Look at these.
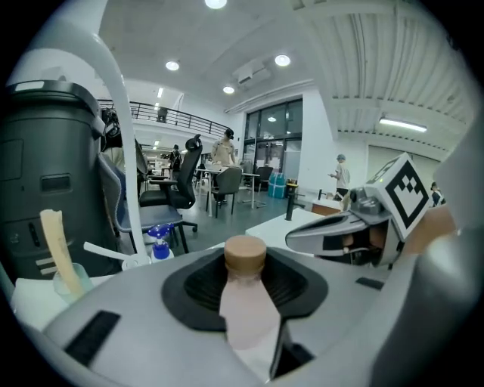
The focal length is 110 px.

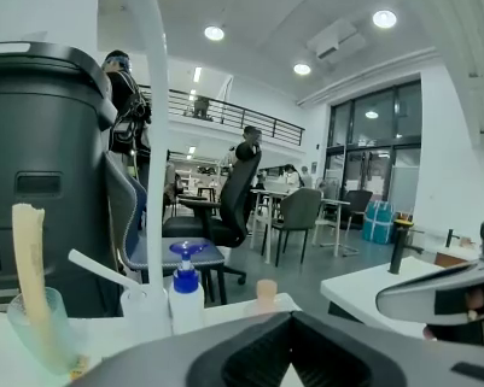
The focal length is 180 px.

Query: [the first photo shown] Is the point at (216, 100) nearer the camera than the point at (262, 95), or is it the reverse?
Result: the point at (262, 95)
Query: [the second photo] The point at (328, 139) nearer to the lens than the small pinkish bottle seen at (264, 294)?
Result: no
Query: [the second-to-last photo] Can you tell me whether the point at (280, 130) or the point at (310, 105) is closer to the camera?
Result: the point at (310, 105)
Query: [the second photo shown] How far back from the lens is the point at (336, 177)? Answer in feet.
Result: 16.7 ft
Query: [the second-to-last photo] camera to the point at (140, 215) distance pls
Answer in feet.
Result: 1.9 ft
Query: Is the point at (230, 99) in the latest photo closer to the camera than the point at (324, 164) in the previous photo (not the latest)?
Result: no
